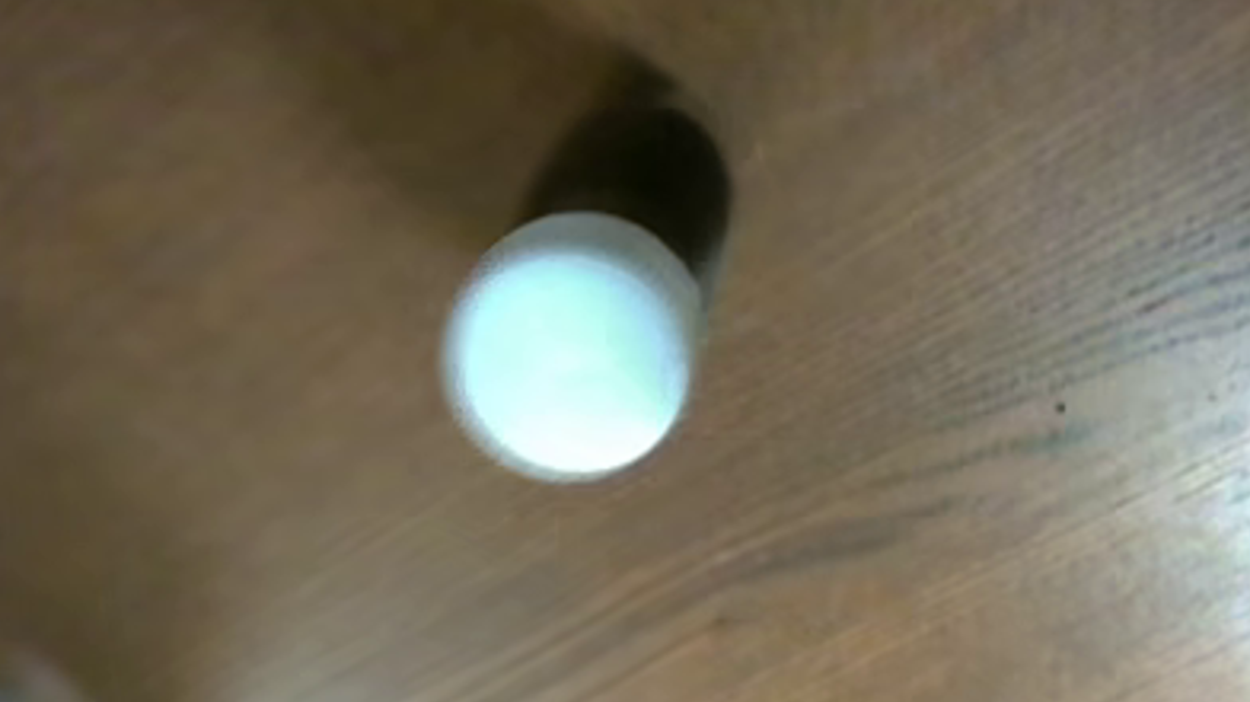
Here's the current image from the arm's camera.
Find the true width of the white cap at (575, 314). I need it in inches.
Maybe 1.1 in.
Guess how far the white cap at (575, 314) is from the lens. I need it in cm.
I'd estimate 11.9 cm.
